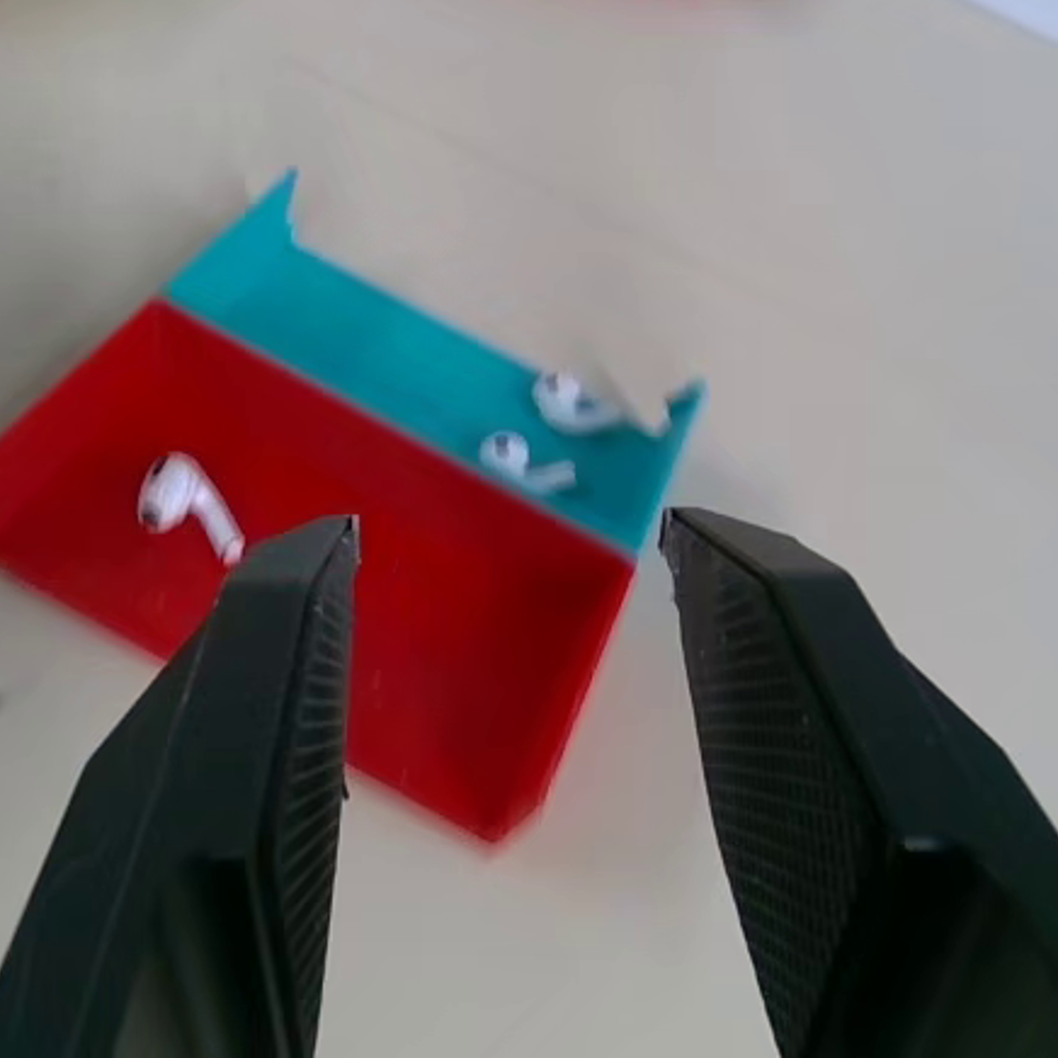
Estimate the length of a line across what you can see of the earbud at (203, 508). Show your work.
Real size ≈ 2.6 cm
Opposite edges: (144, 481), (236, 524)
Size in the image = √((236 − 144)² + (524 − 481)²) = 102 px
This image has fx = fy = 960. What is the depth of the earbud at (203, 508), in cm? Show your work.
Distance from the camera = focal length × real size / size in the image = 960 × 2.6 / 102 = 24.5 cm
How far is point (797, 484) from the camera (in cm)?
31.4
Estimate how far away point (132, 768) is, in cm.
6.4
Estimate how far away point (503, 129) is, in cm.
39.6
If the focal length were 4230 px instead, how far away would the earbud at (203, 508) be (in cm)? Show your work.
Distance from the camera = focal length × real size / size in the image = 4230 × 2.6 / 102 = 107.8 cm
